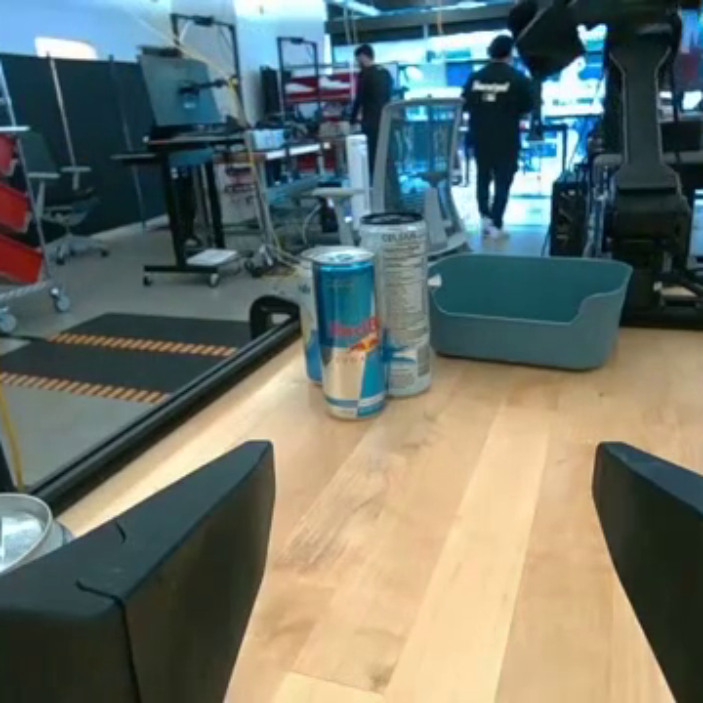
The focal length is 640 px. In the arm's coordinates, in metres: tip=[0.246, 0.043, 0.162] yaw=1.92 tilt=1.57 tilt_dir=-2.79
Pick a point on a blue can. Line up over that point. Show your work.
Blue can: pixel (342, 264)
Where the gripper would land: below the image
Offset right in the image ~ -0.056 m
Offset up in the image ~ 0.424 m
Image right, in the arm's axes = (cos(yaw), sin(yaw)) = (cos(1.92), sin(1.92)) = (-0.342, 0.940)
Image up, in the arm's axes = (-sin(yaw), cos(yaw)) = (-0.940, -0.342)
Move = offset right * image right + offset up * image up = -0.056 * (-0.342, 0.940) + 0.424 * (-0.940, -0.342) = (-0.379, -0.198) m
Target = tip + move = (0.246, 0.043) + (-0.379, -0.198) = (-0.133, -0.155) m
Distance to move = sqrt((-0.379)**2 + (-0.198)**2) = 0.428 m
Lined up before the move (within 0.02 m)? 0.428 >= 0.02, so no
